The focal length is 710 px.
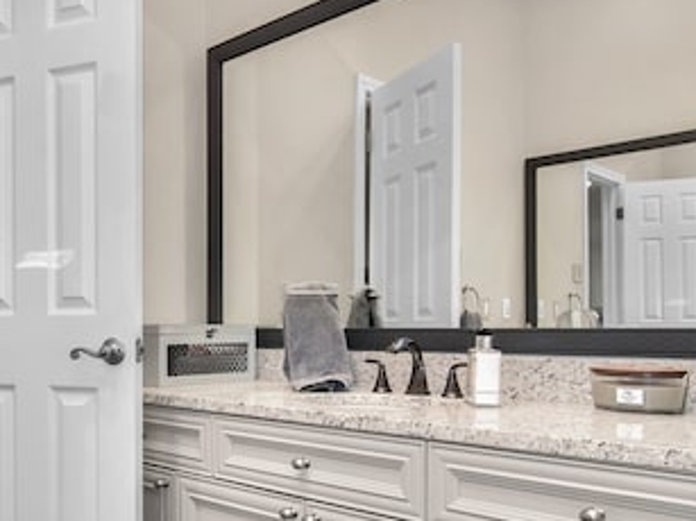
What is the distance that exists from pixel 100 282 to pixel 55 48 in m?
0.66

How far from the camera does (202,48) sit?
2.88 m

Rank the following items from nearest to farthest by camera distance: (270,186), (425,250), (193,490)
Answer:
1. (193,490)
2. (425,250)
3. (270,186)

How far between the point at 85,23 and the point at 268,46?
0.93 metres

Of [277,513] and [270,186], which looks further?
[270,186]

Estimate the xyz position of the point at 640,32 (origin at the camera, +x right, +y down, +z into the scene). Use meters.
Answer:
(0.69, -0.55, 1.97)

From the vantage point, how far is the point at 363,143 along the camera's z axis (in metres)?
2.45

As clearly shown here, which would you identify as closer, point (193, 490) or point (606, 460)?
point (606, 460)

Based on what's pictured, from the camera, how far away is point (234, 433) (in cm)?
185

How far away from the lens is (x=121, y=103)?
72.1 inches

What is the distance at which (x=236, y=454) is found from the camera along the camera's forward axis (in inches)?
72.5

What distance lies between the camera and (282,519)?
1724mm

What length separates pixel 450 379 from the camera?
2088 millimetres

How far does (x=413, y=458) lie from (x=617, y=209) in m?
0.87

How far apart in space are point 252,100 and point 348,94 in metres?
0.44

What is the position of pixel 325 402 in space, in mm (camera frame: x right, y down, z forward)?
(-66, 383, 1906)

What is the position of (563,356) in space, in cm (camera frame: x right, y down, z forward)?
(54, 26, 198)

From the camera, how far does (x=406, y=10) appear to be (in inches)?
93.0

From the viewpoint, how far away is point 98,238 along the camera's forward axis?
181cm

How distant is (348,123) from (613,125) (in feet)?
2.74

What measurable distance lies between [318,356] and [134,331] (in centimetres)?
63

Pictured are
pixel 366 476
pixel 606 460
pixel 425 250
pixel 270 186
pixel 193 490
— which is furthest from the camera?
pixel 270 186

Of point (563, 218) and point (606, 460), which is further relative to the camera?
point (563, 218)
